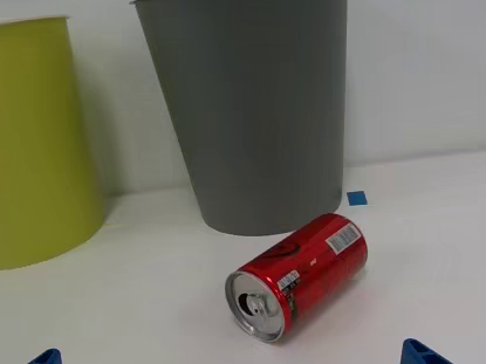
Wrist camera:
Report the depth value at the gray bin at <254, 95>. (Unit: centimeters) 37.9 centimeters
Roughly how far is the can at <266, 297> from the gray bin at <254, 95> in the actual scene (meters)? 0.176 meters
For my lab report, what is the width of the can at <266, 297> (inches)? 1.9 inches
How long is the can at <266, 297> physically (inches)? 4.4 inches
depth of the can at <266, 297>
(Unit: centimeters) 29.1 centimeters
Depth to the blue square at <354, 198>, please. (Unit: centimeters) 50.0 centimeters
